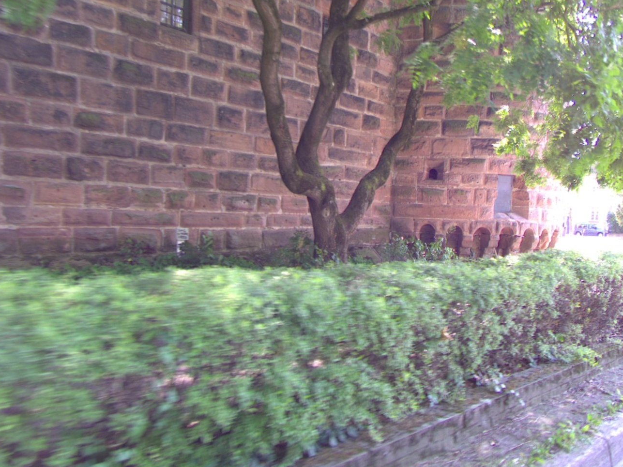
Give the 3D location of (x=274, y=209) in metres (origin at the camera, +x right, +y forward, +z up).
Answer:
(-0.79, 10.36, 0.49)

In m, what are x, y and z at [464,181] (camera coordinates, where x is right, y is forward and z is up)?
(3.95, 12.29, 1.30)

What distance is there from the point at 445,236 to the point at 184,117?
714 cm

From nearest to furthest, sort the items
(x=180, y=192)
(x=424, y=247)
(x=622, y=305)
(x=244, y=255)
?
1. (x=622, y=305)
2. (x=180, y=192)
3. (x=244, y=255)
4. (x=424, y=247)

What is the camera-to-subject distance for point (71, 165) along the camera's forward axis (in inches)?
304

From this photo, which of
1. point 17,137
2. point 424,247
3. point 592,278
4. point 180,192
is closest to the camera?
point 592,278

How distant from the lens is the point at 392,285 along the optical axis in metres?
8.93

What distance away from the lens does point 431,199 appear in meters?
12.4

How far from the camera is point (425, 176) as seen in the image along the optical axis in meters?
12.5

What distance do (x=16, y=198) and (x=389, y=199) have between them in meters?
8.50

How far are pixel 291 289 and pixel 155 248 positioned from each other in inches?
106

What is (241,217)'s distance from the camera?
983 cm

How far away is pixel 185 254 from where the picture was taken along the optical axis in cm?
820

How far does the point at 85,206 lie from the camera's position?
26.1 feet

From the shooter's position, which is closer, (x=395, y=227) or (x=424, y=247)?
(x=424, y=247)

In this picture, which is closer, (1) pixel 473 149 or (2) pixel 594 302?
(2) pixel 594 302

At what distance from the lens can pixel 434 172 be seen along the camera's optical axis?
1387 centimetres

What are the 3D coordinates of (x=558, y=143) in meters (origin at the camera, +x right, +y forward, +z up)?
(1.94, 3.73, 0.69)

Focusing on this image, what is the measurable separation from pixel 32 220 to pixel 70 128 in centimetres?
153

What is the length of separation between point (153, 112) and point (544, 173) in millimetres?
8336

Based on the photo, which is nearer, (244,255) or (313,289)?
(313,289)

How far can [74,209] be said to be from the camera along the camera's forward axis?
786 cm

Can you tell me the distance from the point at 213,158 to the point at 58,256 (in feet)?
10.4
